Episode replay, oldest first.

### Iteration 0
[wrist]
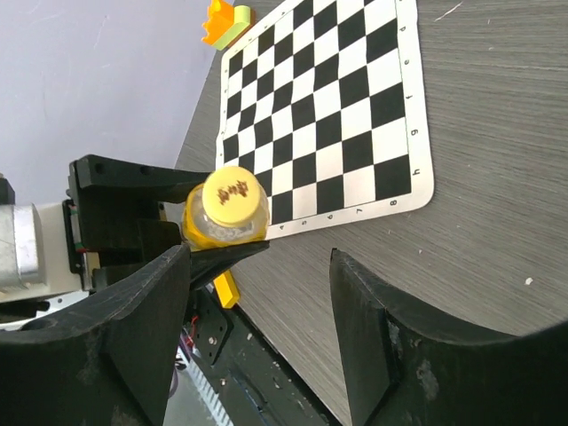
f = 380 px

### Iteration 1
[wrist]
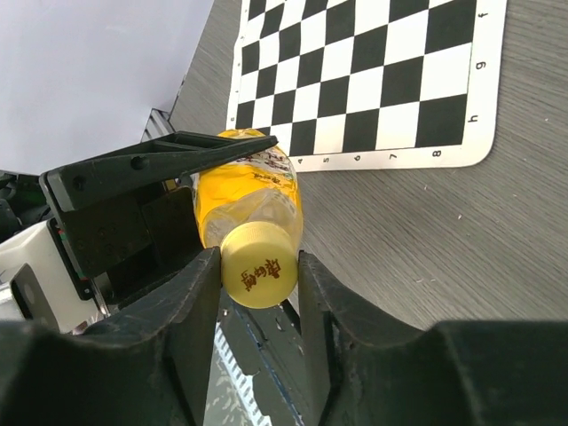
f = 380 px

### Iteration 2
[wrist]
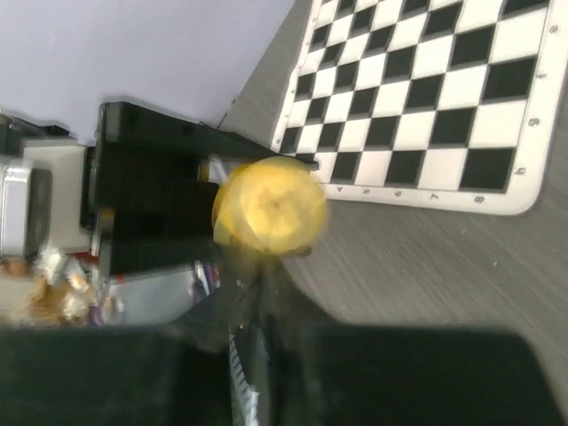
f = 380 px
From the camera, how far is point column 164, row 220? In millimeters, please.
The camera is separated from point column 164, row 220 by 241 millimeters.

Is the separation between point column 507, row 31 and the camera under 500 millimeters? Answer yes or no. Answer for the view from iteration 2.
Yes.

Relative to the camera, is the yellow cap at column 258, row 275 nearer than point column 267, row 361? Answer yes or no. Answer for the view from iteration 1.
Yes.

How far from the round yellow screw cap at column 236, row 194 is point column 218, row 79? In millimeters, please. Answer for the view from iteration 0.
Straight-line distance, point column 218, row 79 to the round yellow screw cap at column 236, row 194: 503 millimeters.

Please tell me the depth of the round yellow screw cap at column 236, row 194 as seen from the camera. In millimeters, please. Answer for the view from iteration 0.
The round yellow screw cap at column 236, row 194 appears at a camera distance of 191 millimeters.

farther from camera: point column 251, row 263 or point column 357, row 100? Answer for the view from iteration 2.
Of point column 251, row 263 and point column 357, row 100, the more remote from the camera is point column 357, row 100.

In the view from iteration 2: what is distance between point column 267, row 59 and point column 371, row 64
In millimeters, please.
Point column 371, row 64 lies at a distance from point column 267, row 59 of about 240 millimeters.

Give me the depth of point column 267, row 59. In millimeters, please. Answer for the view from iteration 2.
By my estimate, point column 267, row 59 is 618 millimeters from the camera.

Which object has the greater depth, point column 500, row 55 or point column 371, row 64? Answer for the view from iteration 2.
Comparing point column 500, row 55 with point column 371, row 64, the object at greater depth is point column 371, row 64.

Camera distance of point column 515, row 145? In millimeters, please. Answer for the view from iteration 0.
Point column 515, row 145 appears at a camera distance of 287 millimeters.

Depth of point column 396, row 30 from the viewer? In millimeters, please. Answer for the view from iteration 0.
Measured from the camera, point column 396, row 30 is 383 millimeters away.

